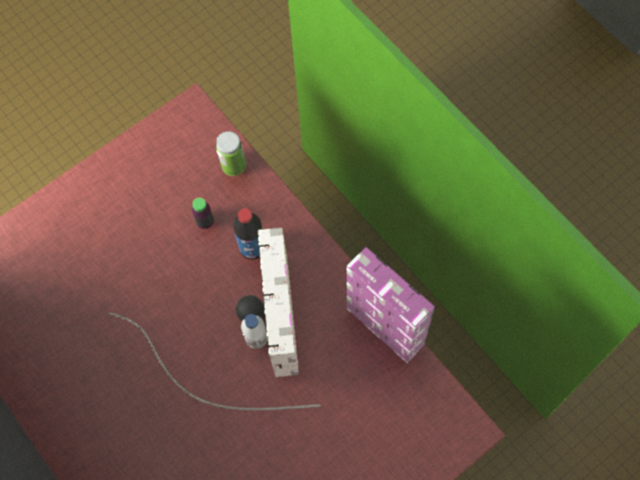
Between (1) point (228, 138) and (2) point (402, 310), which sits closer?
(2) point (402, 310)

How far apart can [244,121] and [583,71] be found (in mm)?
1214

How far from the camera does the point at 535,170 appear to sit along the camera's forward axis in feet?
10.658

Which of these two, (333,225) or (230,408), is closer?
(230,408)

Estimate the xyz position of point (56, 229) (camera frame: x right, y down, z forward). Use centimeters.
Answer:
(-65.0, -2.6, 235.7)

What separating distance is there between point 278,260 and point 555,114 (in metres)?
1.601

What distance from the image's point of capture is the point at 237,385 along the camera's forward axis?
219.8cm

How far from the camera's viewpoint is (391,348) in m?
2.218

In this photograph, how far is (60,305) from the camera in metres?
2.283

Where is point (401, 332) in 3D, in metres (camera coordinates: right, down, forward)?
(0.175, 0.199, 2.050)

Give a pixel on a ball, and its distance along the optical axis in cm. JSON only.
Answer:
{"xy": [249, 307], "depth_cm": 219.8}

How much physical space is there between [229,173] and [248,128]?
3.229ft

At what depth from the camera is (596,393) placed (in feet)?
9.707

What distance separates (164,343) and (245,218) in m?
0.367

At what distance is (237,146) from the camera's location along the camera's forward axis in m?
2.280

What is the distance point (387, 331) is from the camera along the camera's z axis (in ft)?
6.995

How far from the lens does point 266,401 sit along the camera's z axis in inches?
85.93

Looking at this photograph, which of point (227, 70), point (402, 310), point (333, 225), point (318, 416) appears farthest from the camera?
point (227, 70)
